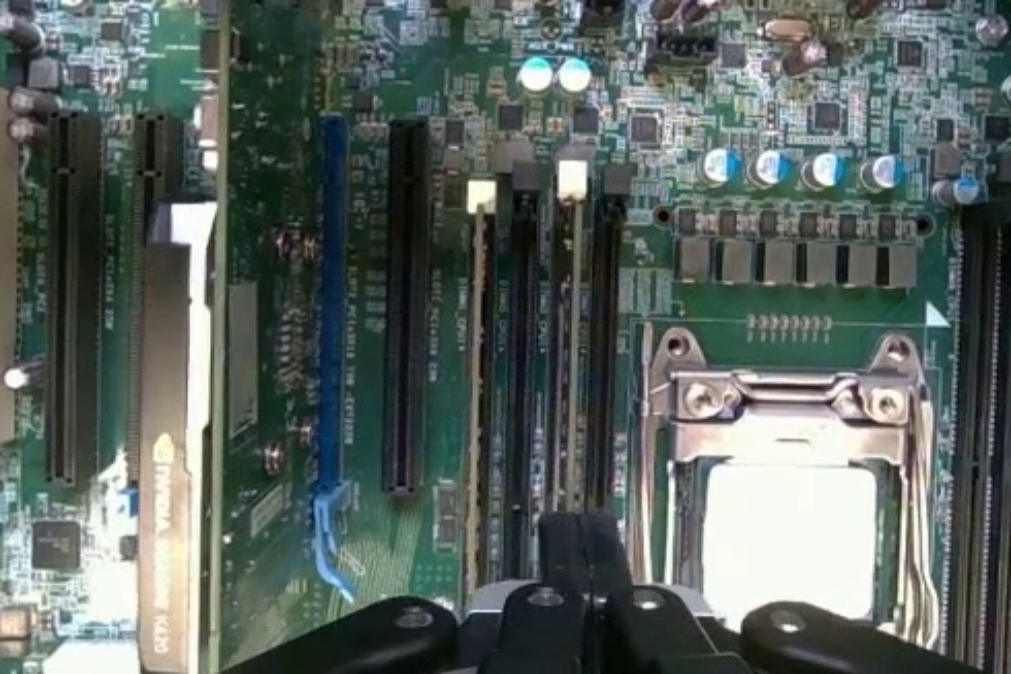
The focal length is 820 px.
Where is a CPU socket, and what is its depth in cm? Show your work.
Pixel: (789, 508)
Opposite edges: (670, 482), (932, 490)
Size in pixels = √((932 − 670)² + (490 − 482)²) = 262 px
Actual size ≈ 6.6 cm
Distance = focal length × actual size / size in pixels = 820 × 6.6 / 262 = 20.7 cm
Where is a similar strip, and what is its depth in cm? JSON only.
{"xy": [485, 382], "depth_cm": 20.0}
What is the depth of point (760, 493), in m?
0.20
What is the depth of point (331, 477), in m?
0.20
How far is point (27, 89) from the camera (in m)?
0.19
